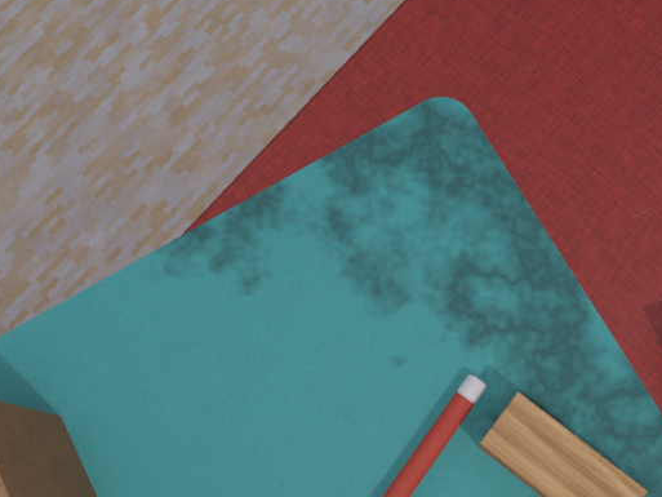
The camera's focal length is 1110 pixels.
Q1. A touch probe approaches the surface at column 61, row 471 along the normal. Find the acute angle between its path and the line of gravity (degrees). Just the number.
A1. 90

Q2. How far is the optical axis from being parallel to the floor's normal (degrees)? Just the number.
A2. 14

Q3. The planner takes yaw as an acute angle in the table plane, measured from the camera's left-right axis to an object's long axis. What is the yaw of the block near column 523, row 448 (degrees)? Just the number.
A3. 39

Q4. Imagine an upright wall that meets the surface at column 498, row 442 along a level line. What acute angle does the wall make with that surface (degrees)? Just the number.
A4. 90

